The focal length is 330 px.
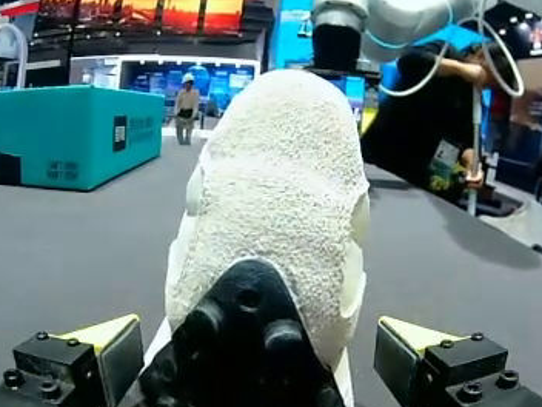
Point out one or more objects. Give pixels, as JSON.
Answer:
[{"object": "white shoe", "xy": [277, 191]}]

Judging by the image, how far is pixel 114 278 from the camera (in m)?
0.20

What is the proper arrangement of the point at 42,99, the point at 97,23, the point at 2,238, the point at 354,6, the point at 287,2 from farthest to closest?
the point at 97,23, the point at 287,2, the point at 354,6, the point at 42,99, the point at 2,238

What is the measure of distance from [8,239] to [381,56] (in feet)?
2.19

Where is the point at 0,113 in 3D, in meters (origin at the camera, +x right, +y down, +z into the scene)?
(-0.395, -0.132, 0.341)

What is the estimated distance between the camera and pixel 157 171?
1.830ft

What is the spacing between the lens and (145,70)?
207.32 inches

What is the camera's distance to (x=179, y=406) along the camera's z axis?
9.8 cm

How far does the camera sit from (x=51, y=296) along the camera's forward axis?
16.5cm

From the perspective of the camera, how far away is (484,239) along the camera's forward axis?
0.37 m

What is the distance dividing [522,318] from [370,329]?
0.444ft

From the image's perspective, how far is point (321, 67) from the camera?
433 mm

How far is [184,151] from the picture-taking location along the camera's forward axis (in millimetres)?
845

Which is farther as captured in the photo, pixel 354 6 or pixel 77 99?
pixel 354 6

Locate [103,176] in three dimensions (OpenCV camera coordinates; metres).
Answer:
(-0.240, -0.039, 0.425)

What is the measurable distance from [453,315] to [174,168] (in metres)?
0.53

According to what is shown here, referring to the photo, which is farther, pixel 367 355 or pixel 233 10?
pixel 233 10

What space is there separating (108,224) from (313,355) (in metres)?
0.28
